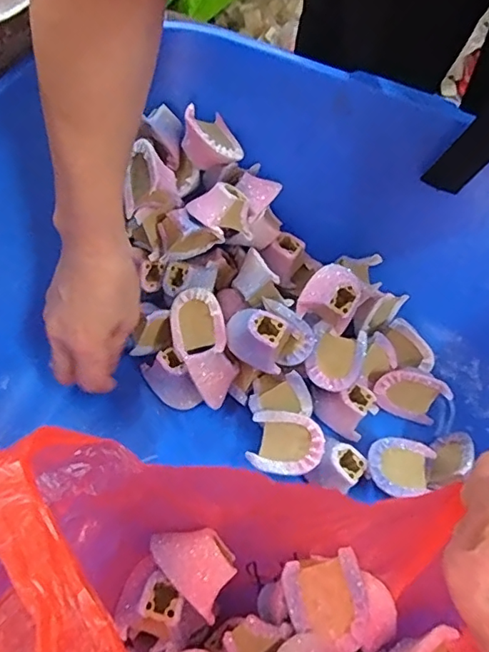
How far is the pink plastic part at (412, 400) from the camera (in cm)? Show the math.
Edge pixels: (379, 377), (451, 400)
Physical span ≈ 6.1 cm
Span in the image = √((451 - 379)² + (400 - 377)²) = 76 px
Focal length ≈ 520 px
Depth = focal length × physical span / span in the image = 520 × 6.1 / 76 = 41.7 cm
